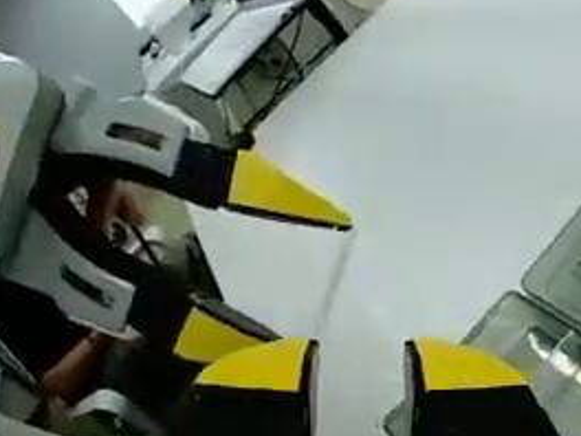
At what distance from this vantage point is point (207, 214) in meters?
0.726

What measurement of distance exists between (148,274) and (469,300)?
0.243 m

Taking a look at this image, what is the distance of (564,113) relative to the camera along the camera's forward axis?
0.359m

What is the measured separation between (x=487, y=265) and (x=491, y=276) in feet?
0.037

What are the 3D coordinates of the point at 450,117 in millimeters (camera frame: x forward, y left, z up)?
(472, -172, 106)

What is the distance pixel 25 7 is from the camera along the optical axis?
3.489 m

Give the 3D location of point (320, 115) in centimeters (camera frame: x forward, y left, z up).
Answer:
(68.7, -4.4, 15.4)

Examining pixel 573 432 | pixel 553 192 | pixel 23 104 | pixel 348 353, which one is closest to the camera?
pixel 23 104

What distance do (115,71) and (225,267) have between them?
3.933 metres

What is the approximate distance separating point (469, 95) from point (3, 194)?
462 millimetres

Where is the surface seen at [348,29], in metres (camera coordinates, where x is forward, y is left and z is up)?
(0.979, -0.128, 0.422)

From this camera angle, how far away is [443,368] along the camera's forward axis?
0.094 m

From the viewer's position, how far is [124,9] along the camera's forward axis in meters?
3.739

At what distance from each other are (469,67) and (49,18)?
4267mm

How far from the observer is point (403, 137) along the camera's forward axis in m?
0.508

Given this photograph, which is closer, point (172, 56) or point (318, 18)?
point (318, 18)

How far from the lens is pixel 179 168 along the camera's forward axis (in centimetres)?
16.9

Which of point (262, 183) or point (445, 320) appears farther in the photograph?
point (445, 320)

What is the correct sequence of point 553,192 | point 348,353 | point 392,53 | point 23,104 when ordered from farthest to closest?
point 392,53
point 348,353
point 553,192
point 23,104

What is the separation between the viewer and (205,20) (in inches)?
99.48

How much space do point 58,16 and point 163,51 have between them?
172.4cm

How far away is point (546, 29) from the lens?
44.0 cm
